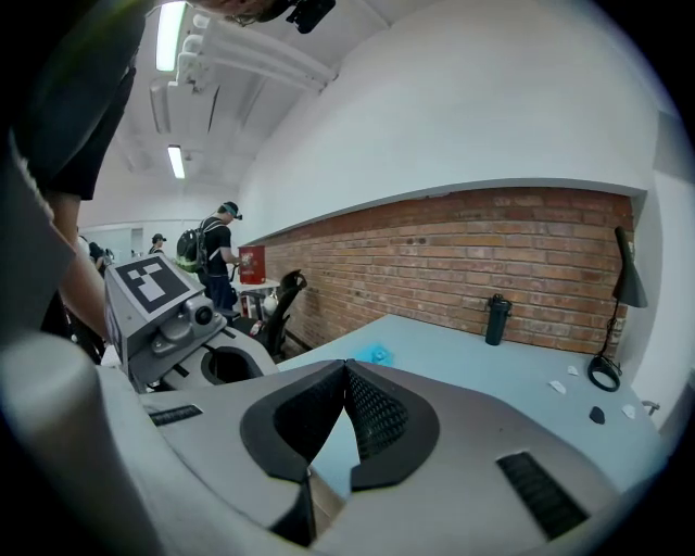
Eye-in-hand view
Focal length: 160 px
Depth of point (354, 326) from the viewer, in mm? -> 1185
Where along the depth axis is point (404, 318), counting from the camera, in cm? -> 87.7
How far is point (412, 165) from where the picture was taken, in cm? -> 64.4
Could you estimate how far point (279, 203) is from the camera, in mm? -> 1651
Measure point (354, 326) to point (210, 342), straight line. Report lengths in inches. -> 43.8
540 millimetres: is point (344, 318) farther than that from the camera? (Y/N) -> Y
